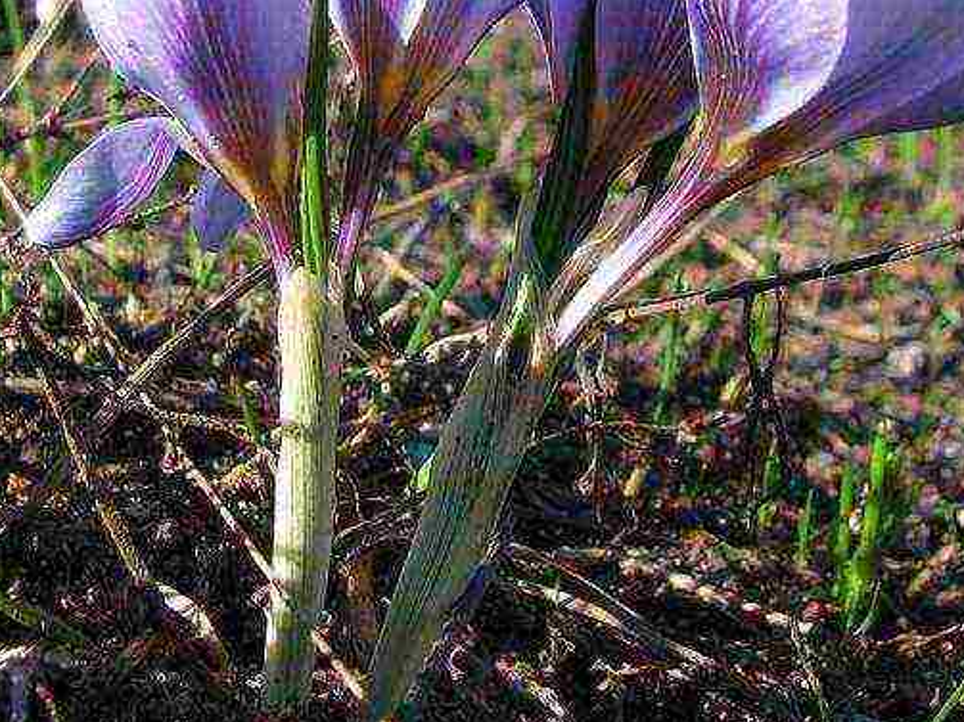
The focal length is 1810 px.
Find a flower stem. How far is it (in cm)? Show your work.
Pixel: (466, 491)
Edges: (374, 721), (539, 292)
Apparent size = √((539 - 374)² + (721 - 292)²) = 460 px
Actual size ≈ 5.1 cm
Distance from the camera = focal length × actual size / apparent size = 1810 × 5.1 / 460 = 20.1 cm
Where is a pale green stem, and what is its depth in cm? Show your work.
Pixel: (301, 485)
Edges: (290, 711), (313, 274)
Apparent size = √((313 - 290)² + (711 - 274)²) = 438 px
Actual size ≈ 4.9 cm
Distance from the camera = focal length × actual size / apparent size = 1810 × 4.9 / 438 = 20.2 cm
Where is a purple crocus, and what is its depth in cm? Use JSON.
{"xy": [777, 83], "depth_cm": 18.6}
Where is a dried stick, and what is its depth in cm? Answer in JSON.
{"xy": [928, 244], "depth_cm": 21.1}
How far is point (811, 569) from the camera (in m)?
0.284
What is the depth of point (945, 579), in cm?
28.8
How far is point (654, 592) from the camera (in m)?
0.268
